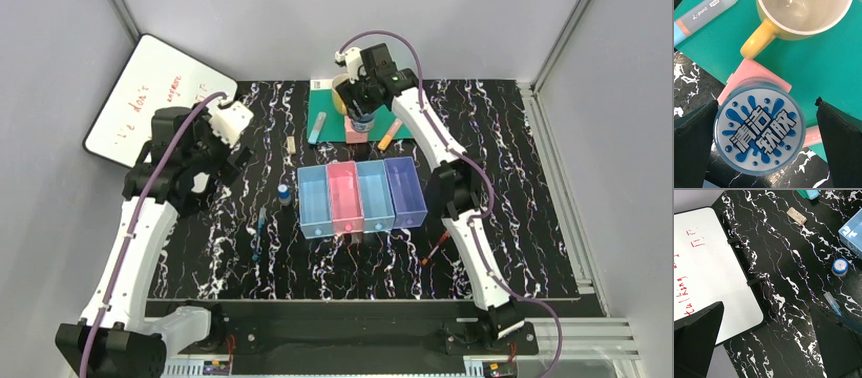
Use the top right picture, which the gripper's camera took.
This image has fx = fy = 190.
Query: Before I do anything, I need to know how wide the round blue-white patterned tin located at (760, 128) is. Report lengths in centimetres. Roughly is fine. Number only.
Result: 6
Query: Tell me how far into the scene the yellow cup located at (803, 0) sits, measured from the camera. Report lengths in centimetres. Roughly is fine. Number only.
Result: 24
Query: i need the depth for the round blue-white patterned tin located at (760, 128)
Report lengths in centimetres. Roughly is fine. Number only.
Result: 13
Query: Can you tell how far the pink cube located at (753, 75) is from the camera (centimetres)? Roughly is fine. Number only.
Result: 20
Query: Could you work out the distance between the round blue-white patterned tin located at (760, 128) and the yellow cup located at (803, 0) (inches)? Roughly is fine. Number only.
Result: 7
